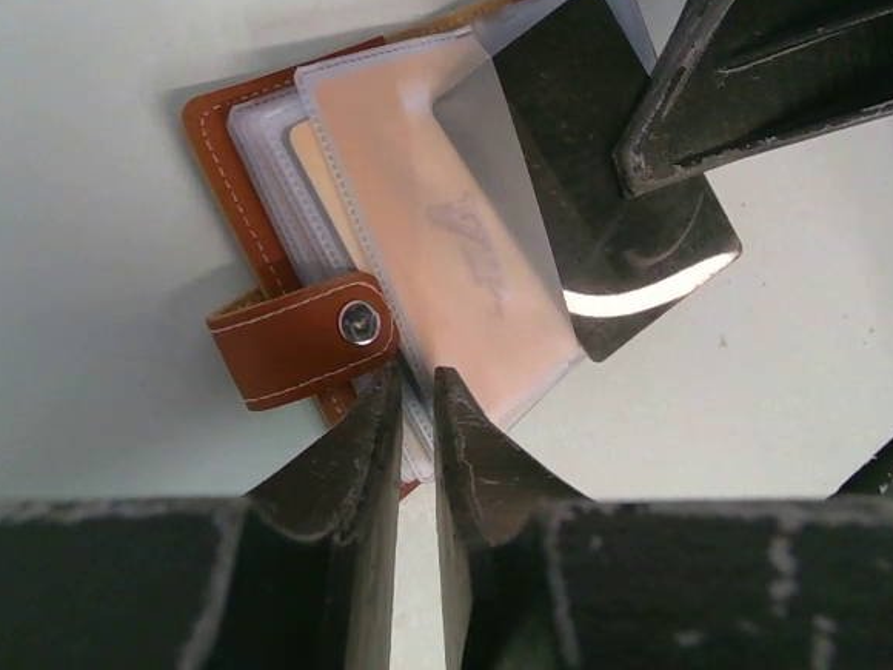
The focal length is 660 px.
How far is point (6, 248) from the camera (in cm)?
12.2
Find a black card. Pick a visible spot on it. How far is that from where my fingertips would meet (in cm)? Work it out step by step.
Where the fingertips would meet: at (416, 382), depth ≈ 14.9 cm
Black card: at (639, 247), depth ≈ 18.1 cm
Forward = object depth − fingertip depth = 18.1 − 14.9 = 3.2 cm
Right of the fingertips ≈ 6.1 cm
Down from the fingertips ≈ -3.3 cm
Distance = √(forward² + right² + down²) = √(3.2² + 6.1² + (-3.3)²) = 7.6 cm
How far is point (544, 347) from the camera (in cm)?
17.1
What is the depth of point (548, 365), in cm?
17.2
